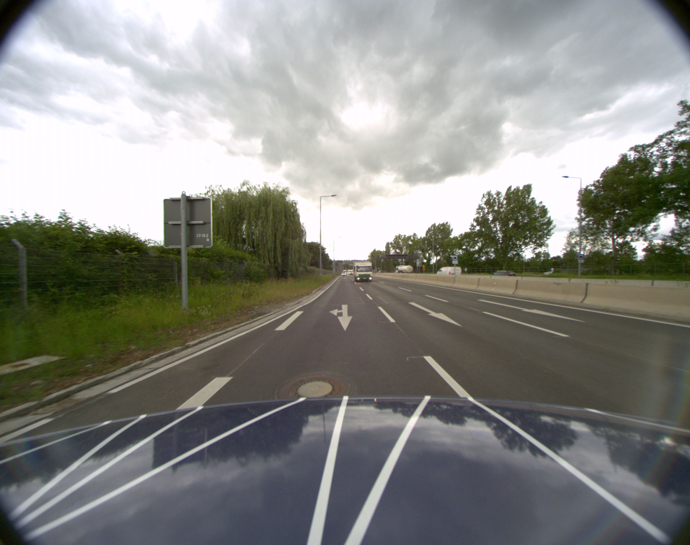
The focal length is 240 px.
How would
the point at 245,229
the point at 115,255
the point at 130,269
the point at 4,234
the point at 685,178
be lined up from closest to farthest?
the point at 4,234 → the point at 115,255 → the point at 130,269 → the point at 685,178 → the point at 245,229

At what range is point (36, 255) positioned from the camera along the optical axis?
6090 millimetres

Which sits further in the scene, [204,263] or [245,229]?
[245,229]

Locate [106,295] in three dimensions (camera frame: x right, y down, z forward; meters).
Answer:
(-8.13, 0.69, 8.19)

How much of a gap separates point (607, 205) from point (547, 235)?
28.8m

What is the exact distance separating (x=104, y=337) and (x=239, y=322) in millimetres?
3372

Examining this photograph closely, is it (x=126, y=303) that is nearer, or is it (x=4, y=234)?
(x=4, y=234)

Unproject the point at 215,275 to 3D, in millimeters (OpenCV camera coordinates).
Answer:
(-7246, 1, 13428)

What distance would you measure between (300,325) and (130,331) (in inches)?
167

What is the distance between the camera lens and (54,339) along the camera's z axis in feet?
16.7

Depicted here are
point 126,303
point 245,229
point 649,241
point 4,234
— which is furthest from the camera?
point 649,241

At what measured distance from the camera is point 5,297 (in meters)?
5.70

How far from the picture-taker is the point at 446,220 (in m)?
76.7

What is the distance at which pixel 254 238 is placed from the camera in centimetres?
2279

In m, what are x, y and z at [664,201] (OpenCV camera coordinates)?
(21.48, -4.94, 16.34)

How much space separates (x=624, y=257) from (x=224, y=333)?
148ft

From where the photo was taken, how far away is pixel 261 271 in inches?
790

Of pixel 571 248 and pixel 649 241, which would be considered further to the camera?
pixel 571 248

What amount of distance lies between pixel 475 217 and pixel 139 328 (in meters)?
55.3

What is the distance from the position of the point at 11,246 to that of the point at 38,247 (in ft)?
2.31

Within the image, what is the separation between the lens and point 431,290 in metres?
17.6

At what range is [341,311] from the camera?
33.1ft

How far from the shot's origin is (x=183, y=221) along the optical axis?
8402 millimetres
